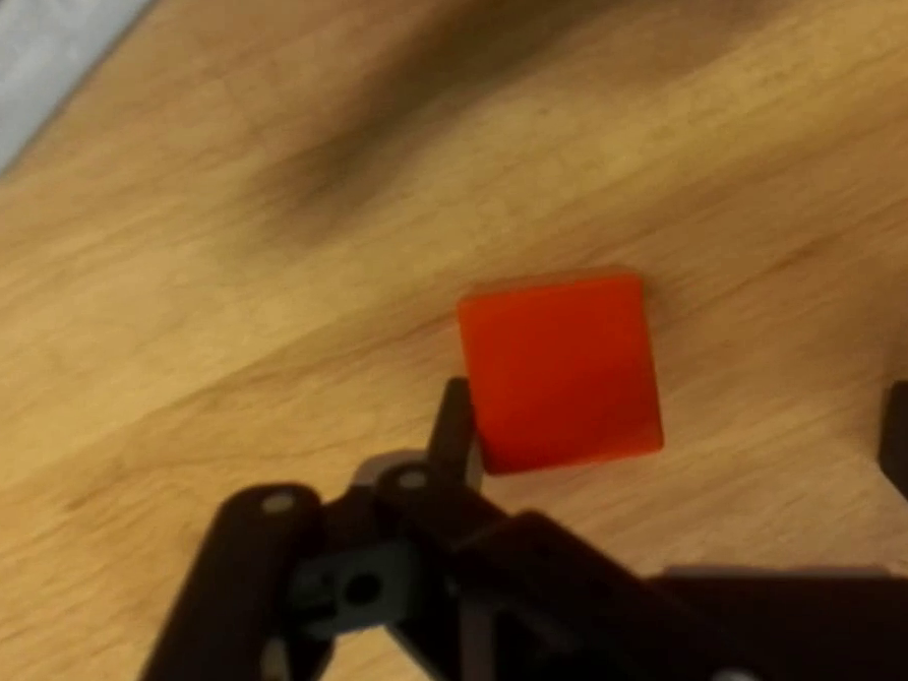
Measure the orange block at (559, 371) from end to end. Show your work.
True size ≈ 3.2 cm
Edge pixels: (469, 384), (652, 358)
Apparent size = √((652 − 469)² + (384 − 358)²) = 185 px
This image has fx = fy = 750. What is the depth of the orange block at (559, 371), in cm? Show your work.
Depth = focal length × true size ÷ apparent size = 750 × 3.2 ÷ 185 = 13.0 cm
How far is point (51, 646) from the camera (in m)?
0.17
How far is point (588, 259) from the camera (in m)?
0.16
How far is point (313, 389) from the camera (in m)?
0.16
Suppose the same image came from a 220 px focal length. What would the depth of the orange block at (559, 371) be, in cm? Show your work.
Depth = focal length × true size ÷ apparent size = 220 × 3.2 ÷ 185 = 3.8 cm
